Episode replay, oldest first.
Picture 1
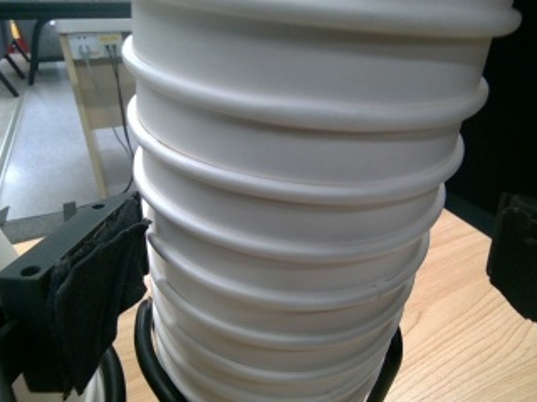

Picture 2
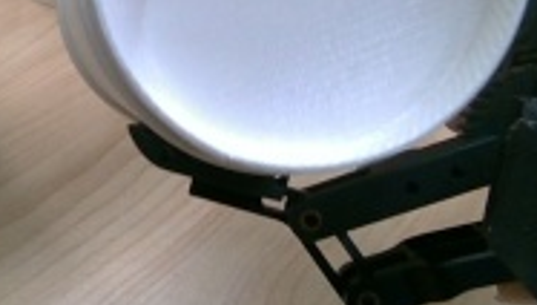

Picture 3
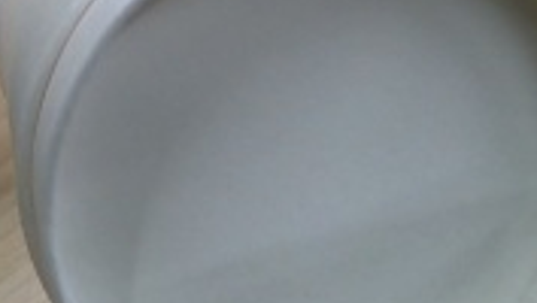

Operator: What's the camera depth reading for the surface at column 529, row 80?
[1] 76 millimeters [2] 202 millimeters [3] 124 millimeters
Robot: [1] 76 millimeters
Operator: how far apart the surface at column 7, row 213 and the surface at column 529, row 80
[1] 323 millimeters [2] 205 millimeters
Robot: [2] 205 millimeters
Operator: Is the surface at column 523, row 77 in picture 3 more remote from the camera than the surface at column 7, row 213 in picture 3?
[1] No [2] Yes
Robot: [1] No
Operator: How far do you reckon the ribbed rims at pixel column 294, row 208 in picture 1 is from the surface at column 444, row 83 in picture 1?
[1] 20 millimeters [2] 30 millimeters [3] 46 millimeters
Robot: [2] 30 millimeters
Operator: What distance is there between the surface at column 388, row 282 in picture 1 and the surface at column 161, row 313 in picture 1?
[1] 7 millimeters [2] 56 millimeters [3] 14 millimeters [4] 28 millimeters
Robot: [2] 56 millimeters
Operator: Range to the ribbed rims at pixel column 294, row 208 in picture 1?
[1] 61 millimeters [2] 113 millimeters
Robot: [1] 61 millimeters
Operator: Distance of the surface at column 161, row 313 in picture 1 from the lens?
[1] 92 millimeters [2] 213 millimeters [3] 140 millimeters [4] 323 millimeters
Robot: [1] 92 millimeters
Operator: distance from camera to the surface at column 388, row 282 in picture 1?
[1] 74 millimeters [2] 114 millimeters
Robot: [1] 74 millimeters
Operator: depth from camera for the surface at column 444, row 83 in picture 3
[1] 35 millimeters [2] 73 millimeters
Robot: [2] 73 millimeters
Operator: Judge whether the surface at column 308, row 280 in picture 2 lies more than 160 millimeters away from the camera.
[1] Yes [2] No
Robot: [1] Yes
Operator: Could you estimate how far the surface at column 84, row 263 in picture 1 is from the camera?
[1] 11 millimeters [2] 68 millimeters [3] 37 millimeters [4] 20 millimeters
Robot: [2] 68 millimeters
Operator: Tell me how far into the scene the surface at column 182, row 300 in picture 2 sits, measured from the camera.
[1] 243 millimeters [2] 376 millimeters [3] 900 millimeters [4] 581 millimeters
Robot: [1] 243 millimeters
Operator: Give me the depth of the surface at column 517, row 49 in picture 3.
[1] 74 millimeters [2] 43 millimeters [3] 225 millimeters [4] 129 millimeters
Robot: [1] 74 millimeters
